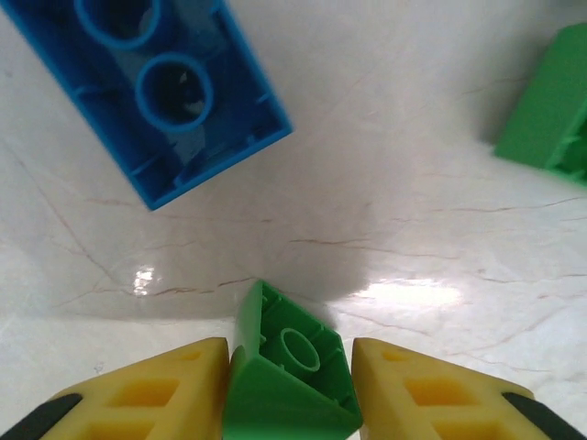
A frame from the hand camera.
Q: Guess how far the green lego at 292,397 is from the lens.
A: The depth is 7.5 cm.
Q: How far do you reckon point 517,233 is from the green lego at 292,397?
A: It comes to 8.0 cm.
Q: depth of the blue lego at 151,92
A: The depth is 6.5 cm.
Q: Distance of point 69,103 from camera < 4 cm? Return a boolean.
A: False
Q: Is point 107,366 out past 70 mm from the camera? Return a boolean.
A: True
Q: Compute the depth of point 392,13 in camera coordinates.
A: About 8.1 cm from the camera.
